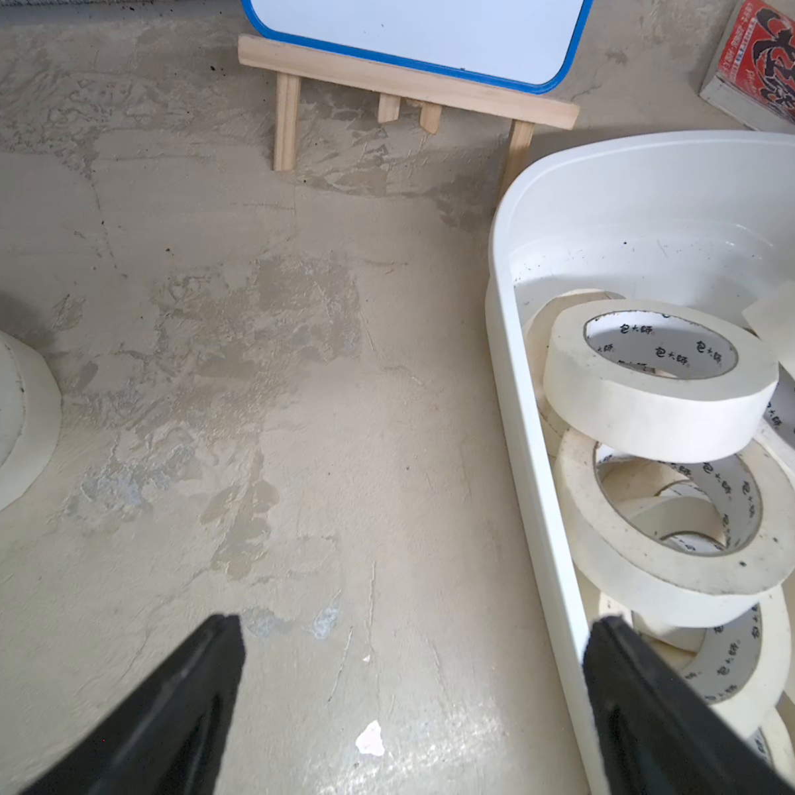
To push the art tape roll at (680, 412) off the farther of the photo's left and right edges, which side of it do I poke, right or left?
right
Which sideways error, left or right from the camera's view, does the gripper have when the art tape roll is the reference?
left
